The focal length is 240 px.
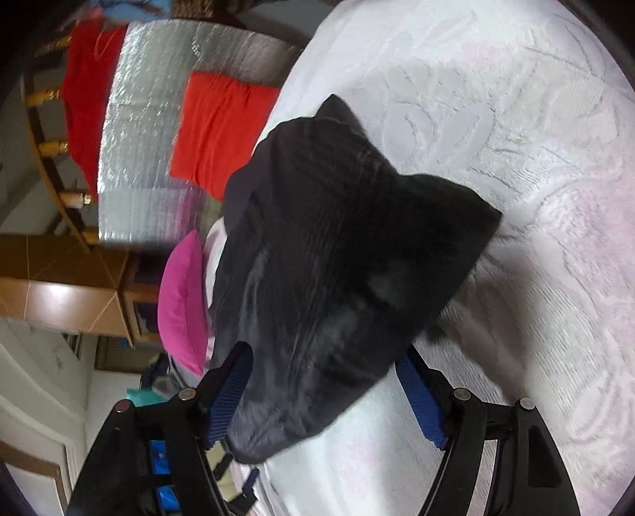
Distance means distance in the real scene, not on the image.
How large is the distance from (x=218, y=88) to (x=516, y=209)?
2.589 ft

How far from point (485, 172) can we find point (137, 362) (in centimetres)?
515.6

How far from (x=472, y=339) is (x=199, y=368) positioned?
0.679 meters

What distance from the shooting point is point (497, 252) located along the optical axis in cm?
9.5

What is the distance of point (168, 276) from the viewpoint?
1.890 feet

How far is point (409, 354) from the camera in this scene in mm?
105

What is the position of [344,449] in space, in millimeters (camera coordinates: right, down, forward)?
(21, 154, 181)

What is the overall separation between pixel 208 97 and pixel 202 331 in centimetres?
70.4

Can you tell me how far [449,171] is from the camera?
4.68 inches

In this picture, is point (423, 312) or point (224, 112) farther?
point (224, 112)

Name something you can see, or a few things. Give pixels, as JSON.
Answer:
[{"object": "bedspread", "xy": [535, 158]}]

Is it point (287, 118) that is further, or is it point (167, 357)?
point (167, 357)

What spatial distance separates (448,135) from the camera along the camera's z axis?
0.114m

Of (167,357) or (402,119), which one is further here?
(167,357)

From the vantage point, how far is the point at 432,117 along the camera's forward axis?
121 millimetres

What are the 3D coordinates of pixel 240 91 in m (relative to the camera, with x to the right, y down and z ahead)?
(-0.227, -0.528, 0.507)

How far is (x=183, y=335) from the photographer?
0.568m

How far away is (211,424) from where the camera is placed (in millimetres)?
68
